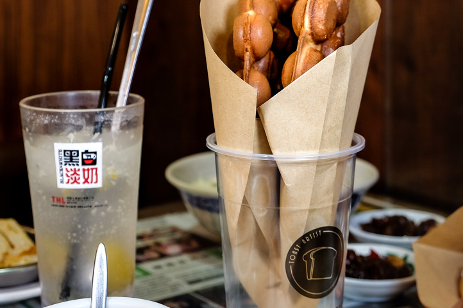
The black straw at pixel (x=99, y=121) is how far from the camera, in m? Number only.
0.608
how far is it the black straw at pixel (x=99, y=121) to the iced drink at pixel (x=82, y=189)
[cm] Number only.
4.8
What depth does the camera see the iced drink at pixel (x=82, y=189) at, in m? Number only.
0.609
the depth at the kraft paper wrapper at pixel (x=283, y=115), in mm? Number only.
541
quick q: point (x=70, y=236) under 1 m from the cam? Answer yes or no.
yes
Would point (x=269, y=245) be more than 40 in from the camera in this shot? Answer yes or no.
no
